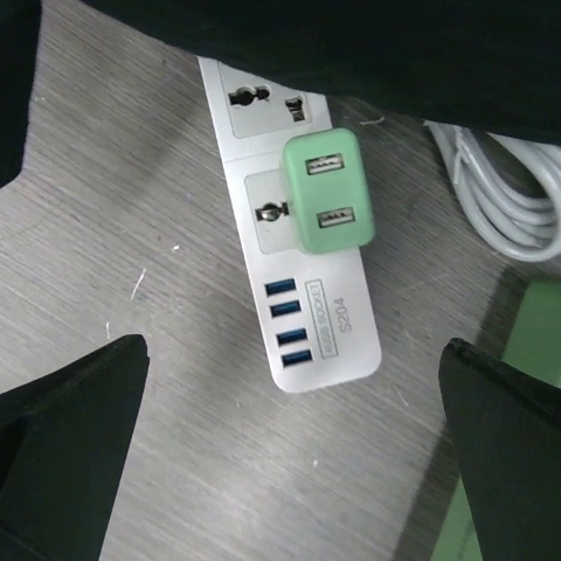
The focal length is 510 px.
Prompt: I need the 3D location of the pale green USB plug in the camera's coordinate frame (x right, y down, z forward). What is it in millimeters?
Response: (11, -26, 172)

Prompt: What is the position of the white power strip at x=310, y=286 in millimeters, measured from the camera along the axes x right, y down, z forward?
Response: (5, 0, 215)

